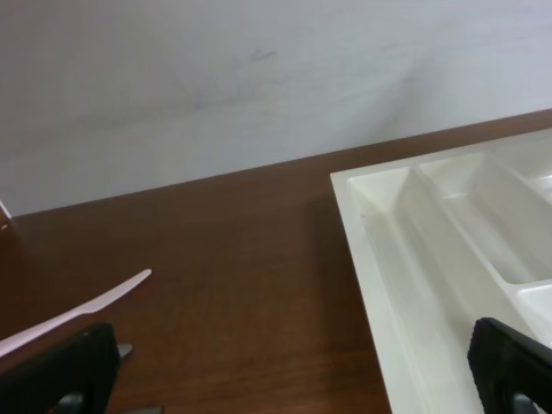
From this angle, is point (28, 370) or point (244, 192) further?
point (244, 192)

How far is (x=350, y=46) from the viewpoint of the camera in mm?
534

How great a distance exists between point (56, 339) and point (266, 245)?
8.97 inches

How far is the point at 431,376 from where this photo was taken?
24.7 centimetres

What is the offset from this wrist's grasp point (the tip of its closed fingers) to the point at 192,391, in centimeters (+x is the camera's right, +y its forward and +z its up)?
(-6.8, 19.1, -10.7)

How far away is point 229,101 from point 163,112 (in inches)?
4.12

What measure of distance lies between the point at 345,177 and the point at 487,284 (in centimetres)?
20.0

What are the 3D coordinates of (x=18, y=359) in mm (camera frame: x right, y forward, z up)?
(-244, 366, -145)

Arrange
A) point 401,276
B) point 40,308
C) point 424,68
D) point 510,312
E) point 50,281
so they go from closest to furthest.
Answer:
point 510,312, point 401,276, point 40,308, point 50,281, point 424,68

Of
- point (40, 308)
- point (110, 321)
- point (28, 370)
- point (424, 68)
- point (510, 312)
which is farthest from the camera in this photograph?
point (424, 68)

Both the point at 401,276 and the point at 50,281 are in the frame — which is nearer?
the point at 401,276

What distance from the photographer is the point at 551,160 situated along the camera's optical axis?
1.292 feet

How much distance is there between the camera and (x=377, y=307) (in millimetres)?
242

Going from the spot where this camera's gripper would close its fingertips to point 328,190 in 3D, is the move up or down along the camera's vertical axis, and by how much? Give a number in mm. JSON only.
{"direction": "up", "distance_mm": 57}

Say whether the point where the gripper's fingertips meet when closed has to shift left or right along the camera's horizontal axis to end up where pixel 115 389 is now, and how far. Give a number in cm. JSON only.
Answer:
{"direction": "left", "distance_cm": 13.4}

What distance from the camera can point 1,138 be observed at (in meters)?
0.63

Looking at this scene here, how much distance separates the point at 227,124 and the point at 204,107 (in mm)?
43

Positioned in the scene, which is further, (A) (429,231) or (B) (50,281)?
(B) (50,281)

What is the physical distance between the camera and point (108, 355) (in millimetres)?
94

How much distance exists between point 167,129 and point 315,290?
38.8cm

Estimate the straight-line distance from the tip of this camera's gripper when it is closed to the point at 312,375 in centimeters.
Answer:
19.9

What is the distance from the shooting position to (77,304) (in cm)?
42.2

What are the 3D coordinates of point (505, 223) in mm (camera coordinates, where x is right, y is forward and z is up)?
(228, 356, -17)

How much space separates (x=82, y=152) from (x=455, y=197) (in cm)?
57.2

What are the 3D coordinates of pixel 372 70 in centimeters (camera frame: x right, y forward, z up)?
(14.3, 54.7, 20.3)

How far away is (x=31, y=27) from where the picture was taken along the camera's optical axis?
0.55 meters

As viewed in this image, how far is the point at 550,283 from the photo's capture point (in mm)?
231
